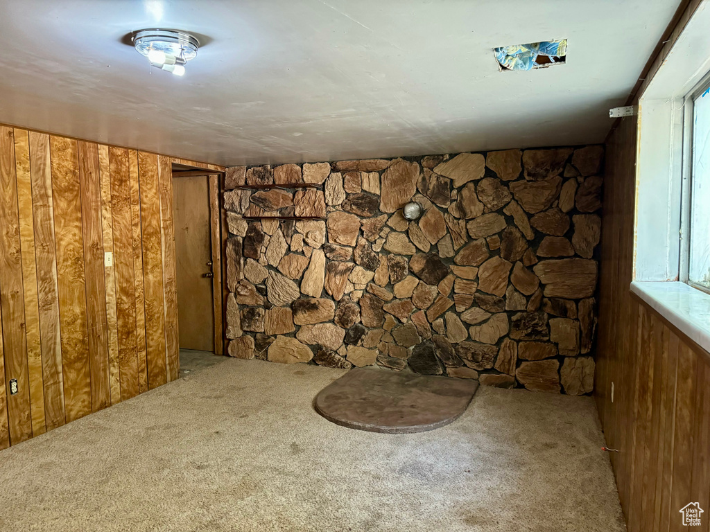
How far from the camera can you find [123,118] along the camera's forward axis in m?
2.44

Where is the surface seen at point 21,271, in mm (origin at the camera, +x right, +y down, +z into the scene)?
(-1982, 31, 2738)

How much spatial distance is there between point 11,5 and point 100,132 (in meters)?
1.73

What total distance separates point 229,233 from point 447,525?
11.1 ft

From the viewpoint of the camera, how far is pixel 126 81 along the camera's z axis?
1833 millimetres

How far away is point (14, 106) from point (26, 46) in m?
0.92

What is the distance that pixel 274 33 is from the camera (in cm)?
140

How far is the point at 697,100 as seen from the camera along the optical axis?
5.77 ft

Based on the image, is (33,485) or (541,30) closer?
(541,30)

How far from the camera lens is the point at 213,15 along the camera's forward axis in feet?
4.22

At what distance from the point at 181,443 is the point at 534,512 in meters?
1.95

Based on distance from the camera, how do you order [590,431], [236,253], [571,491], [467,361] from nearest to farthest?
[571,491] < [590,431] < [467,361] < [236,253]

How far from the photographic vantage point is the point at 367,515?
2041 mm

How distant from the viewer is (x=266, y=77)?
5.92 ft

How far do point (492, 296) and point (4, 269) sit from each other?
3282 mm

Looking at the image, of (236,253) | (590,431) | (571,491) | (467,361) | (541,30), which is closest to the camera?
(541,30)

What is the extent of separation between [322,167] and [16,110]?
2.33 meters

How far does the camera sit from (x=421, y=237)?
3.87 metres

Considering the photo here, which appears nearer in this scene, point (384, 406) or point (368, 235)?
point (384, 406)

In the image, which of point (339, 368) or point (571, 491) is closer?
point (571, 491)

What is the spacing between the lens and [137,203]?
137 inches

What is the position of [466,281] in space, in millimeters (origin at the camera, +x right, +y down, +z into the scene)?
(910, 127, 3746)

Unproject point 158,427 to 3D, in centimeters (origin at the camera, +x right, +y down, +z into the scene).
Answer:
(-126, 103, 295)
